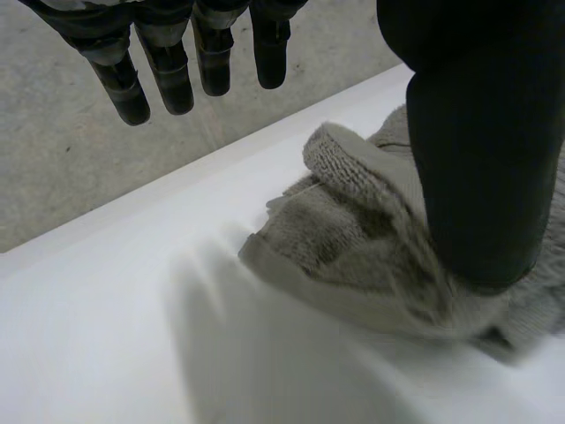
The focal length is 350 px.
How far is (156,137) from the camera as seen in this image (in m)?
0.58

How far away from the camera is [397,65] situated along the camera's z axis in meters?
0.75

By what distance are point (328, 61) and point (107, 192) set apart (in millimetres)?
477

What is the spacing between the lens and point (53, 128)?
516 millimetres

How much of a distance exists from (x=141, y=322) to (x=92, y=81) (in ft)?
1.46

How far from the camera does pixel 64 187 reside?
54.1cm

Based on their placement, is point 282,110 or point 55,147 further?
point 282,110

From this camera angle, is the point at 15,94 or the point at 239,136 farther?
the point at 239,136

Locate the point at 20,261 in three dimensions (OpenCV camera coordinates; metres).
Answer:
(-0.350, 0.063, 0.458)

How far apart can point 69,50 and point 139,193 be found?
227 mm

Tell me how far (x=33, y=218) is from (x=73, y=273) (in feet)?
0.91

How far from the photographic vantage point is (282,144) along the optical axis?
1.620ft

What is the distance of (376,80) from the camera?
27.26 inches

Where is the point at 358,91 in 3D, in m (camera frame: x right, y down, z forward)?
(0.144, -0.236, 0.661)

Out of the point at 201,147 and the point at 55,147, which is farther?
the point at 201,147

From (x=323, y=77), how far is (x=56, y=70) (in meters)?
0.46

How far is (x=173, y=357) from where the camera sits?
203 mm

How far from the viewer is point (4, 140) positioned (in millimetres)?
495

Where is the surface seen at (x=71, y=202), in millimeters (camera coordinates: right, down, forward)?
(-340, -19, 550)

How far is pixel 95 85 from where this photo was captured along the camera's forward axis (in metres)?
0.53

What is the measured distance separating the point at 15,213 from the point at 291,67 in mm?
521
